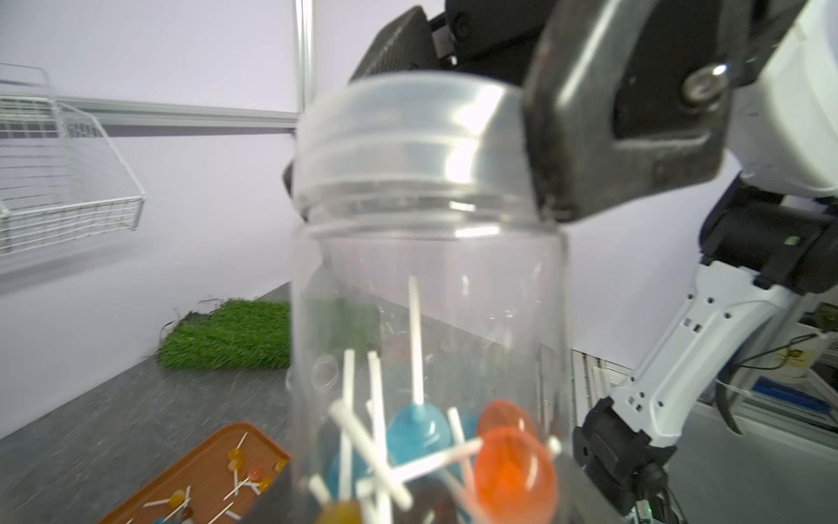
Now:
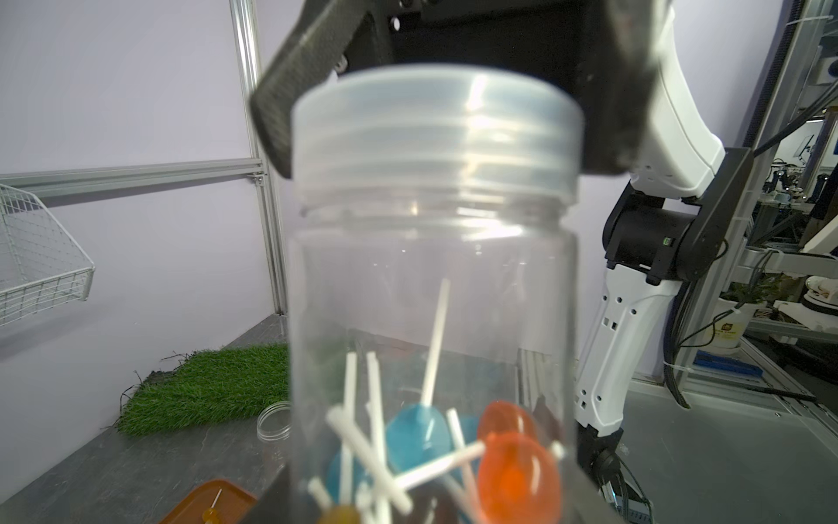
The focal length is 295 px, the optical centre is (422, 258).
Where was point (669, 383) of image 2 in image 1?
[720, 404]
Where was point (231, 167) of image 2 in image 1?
[277, 119]
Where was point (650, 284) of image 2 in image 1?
[757, 287]
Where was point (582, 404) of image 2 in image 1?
[636, 406]
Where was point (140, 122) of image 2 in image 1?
[196, 61]
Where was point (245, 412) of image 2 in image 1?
[273, 363]
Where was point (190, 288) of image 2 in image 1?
[229, 236]
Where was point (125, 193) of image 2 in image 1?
[178, 131]
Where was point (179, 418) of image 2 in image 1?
[212, 359]
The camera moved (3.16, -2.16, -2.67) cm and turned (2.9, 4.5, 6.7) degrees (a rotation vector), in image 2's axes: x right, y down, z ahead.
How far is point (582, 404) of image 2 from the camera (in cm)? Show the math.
Same point in image 1: (636, 406)
Lens distortion: small, but non-square pixels can throw off triangulation
Estimated depth ≈ 35.3 cm
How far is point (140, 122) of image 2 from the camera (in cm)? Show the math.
Same point in image 1: (196, 61)
Lens distortion: small, but non-square pixels can throw off triangulation
Estimated depth ≈ 51.8 cm
